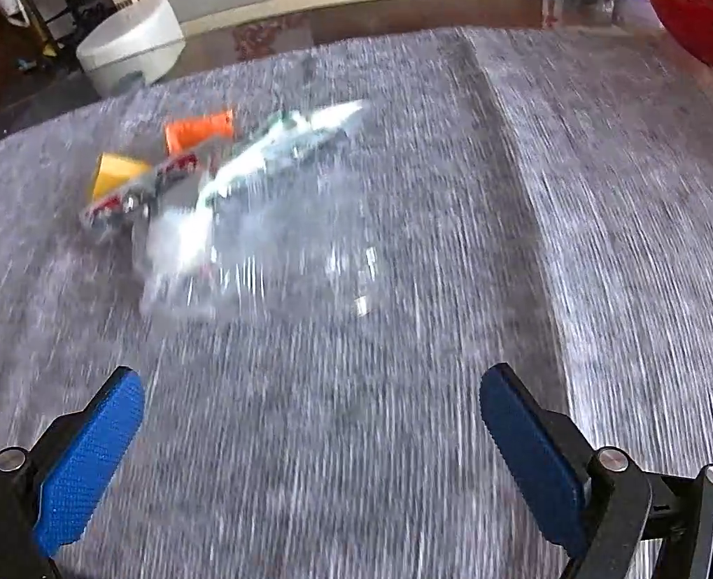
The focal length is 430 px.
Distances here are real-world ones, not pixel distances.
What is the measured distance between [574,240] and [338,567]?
182mm

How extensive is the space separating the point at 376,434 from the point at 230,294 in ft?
0.335

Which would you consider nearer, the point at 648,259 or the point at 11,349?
the point at 648,259

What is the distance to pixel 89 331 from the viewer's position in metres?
0.211

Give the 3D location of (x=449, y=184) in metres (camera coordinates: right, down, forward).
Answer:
(0.052, -0.057, 0.229)

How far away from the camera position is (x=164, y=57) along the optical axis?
395mm

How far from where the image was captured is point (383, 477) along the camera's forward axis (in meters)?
0.156

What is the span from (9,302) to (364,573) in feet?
0.930

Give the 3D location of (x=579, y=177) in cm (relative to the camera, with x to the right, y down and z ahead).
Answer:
(13.0, -6.1, 21.9)

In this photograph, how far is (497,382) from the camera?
0.103m

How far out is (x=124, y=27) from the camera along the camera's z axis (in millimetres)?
949

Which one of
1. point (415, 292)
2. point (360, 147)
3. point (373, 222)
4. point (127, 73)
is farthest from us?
point (127, 73)

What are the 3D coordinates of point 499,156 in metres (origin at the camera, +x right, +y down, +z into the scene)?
(0.084, -0.074, 0.231)

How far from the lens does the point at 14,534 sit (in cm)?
4.3

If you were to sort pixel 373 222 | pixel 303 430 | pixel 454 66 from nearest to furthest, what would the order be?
pixel 303 430 < pixel 373 222 < pixel 454 66

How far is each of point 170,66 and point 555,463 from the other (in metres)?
0.469

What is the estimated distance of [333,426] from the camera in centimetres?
17.0

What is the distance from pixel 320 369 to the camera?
185mm

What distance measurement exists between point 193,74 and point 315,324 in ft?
0.962

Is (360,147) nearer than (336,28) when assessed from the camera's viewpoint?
Yes

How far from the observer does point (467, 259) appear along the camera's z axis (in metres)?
0.202
